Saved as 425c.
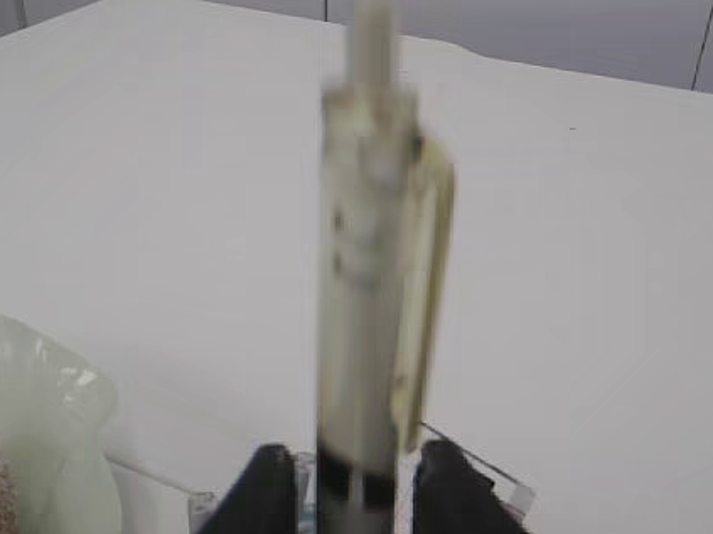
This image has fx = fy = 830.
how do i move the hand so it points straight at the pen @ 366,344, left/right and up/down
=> Right by 0.2 centimeters; up by 2.6 centimeters
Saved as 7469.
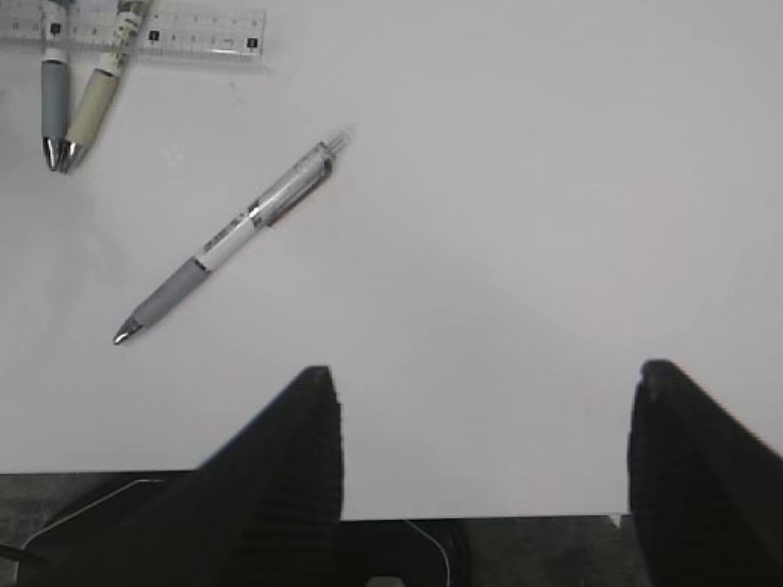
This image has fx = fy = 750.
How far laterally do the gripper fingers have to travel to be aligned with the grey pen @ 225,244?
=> Left by 12.2 centimeters
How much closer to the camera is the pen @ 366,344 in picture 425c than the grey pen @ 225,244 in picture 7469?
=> 27.1 centimeters
